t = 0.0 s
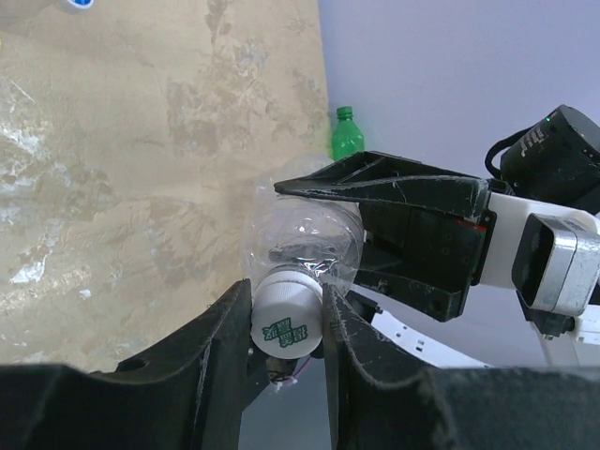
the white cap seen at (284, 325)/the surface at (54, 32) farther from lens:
surface at (54, 32)
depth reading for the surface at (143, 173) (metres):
0.368
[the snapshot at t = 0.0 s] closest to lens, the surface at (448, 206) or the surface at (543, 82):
surface at (448, 206)
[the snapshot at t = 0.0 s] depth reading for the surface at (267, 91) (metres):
0.545
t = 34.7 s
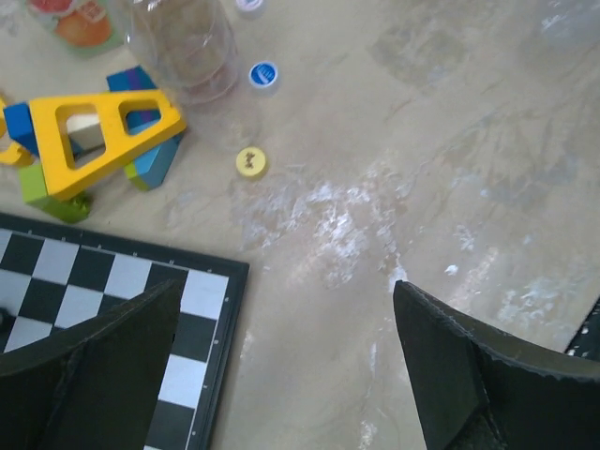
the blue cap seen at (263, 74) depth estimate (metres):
0.358
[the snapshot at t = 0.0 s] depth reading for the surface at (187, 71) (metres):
0.414
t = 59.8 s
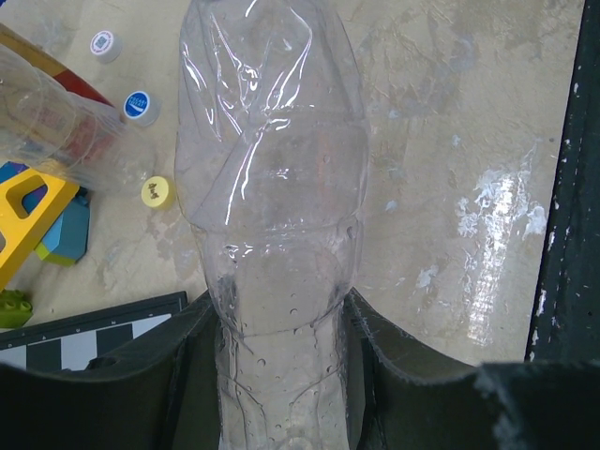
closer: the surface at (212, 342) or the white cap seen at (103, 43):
surface at (212, 342)
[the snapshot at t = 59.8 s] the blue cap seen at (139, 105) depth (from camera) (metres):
0.343
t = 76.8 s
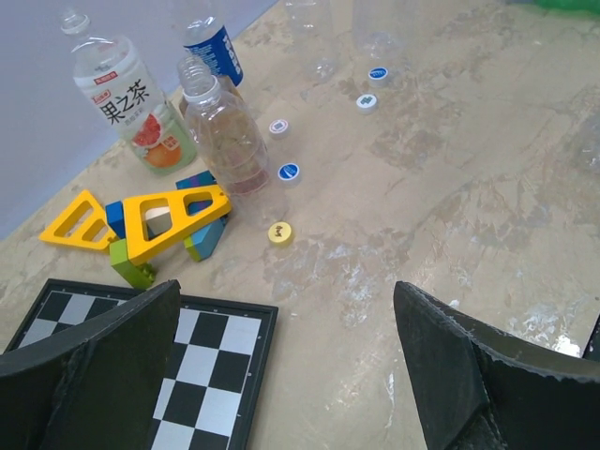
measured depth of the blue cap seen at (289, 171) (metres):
0.480
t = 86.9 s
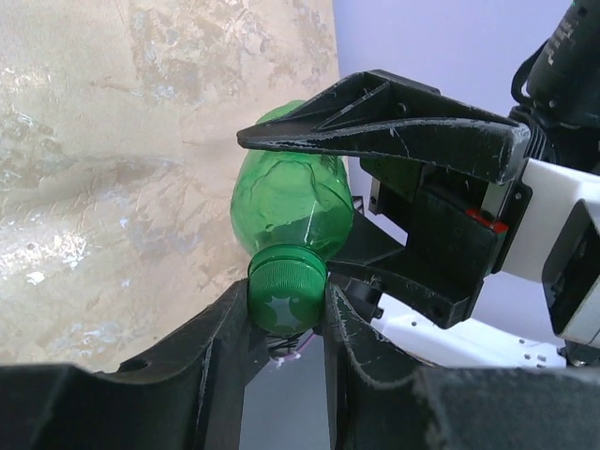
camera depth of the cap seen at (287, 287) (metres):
0.130
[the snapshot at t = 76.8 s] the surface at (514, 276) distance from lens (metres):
0.358
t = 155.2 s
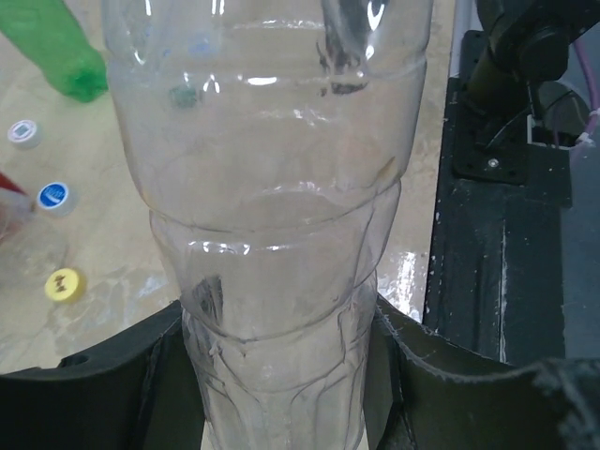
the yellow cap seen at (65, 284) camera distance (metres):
0.316
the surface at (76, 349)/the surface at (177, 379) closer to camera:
surface at (177, 379)
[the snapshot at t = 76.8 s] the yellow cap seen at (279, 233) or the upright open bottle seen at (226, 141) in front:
upright open bottle
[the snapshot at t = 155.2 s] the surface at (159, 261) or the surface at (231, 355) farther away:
surface at (159, 261)
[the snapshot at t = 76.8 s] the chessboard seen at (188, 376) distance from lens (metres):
0.353
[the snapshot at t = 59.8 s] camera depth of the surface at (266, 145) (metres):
0.081
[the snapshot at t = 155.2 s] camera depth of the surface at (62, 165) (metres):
0.376
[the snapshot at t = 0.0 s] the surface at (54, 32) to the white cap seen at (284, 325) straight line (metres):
0.324
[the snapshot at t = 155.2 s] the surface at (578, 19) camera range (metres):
0.264
